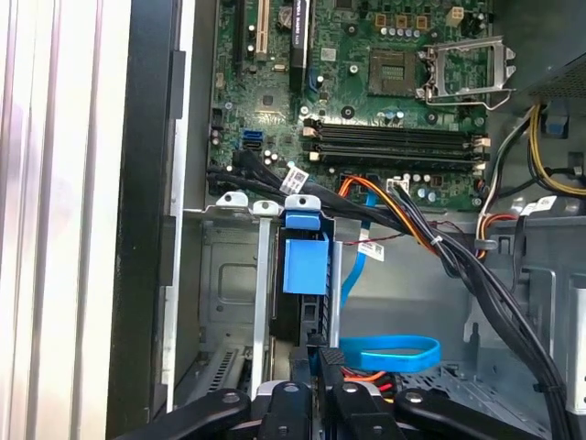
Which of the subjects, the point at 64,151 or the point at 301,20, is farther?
the point at 64,151

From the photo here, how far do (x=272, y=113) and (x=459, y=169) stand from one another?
170mm

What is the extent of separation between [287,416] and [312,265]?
3.48 inches

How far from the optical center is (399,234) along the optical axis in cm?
28.3

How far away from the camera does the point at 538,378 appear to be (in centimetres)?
20.7

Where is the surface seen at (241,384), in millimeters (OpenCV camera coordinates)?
(-35, 109, 248)

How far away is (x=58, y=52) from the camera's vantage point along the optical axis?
335 mm

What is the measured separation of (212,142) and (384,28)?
18.0cm

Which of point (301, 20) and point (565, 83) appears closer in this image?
point (301, 20)

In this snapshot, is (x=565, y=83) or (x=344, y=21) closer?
(x=565, y=83)

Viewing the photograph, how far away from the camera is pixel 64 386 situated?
325mm

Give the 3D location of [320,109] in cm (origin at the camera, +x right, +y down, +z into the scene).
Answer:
(2.5, -10.2, 32.0)

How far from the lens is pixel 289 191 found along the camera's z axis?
252 millimetres

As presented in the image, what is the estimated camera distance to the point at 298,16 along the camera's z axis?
0.252 metres

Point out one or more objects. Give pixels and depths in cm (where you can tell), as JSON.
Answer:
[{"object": "looped blue data cable", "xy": [393, 353]}, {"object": "disk", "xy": [306, 264], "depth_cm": 17.6}]

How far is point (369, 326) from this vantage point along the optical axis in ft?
1.103

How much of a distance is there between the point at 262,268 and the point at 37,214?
26.6 cm

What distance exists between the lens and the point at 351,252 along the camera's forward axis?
1.067ft
